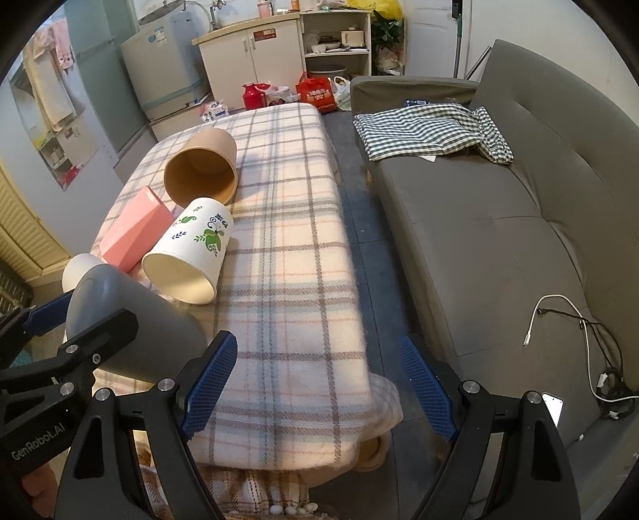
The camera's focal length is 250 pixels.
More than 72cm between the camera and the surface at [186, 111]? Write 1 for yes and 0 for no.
1

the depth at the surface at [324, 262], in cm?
22.0cm.

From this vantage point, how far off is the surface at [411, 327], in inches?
27.5in.

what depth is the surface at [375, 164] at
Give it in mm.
668mm.

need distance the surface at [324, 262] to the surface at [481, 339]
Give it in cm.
33.5cm.

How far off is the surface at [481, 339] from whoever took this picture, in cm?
35.1cm.

